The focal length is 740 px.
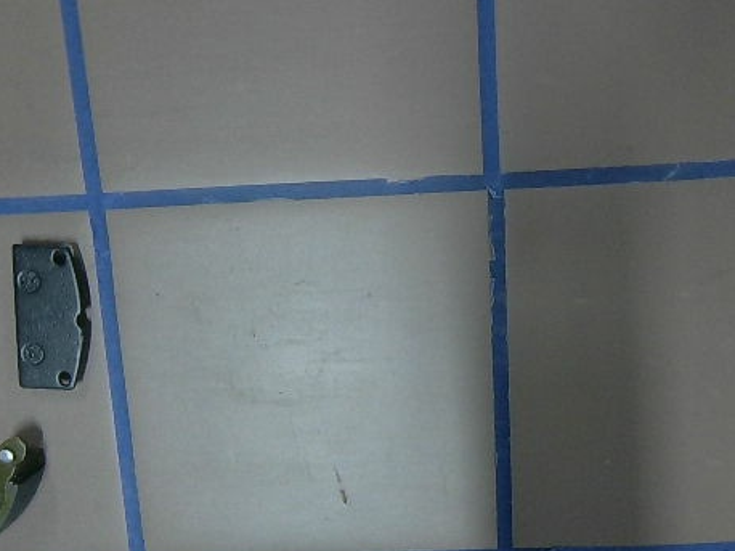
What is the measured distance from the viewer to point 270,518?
1.584 feet

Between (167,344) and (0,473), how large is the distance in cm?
13.2

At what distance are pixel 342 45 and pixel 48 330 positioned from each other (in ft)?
0.812

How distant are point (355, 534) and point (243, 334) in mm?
149

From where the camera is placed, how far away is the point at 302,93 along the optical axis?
44.5 cm

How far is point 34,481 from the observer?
48.7 centimetres

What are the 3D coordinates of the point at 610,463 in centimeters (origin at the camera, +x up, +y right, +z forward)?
(-11.9, 15.3, 45.7)

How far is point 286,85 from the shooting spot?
1.460ft

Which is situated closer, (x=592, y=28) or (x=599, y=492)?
(x=592, y=28)

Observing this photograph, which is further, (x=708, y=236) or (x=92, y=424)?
(x=92, y=424)

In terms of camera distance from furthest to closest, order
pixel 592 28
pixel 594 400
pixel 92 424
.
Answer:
pixel 92 424 → pixel 594 400 → pixel 592 28

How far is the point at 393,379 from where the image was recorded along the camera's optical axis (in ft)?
1.518

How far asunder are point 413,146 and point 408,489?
0.215m

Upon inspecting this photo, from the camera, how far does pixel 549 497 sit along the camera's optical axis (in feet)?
1.522

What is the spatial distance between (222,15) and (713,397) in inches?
14.67

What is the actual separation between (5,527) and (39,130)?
0.829 ft

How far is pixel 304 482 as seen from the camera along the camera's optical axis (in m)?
0.477

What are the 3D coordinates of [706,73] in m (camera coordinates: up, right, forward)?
(0.116, 0.194, 0.422)

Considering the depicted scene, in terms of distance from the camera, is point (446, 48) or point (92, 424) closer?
point (446, 48)

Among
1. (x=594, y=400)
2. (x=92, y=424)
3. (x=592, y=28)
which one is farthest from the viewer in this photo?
(x=92, y=424)

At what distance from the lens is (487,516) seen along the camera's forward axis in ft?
1.539

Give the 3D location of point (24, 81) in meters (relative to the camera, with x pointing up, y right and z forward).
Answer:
(0.115, -0.202, 0.459)

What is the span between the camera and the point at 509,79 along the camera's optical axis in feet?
1.419
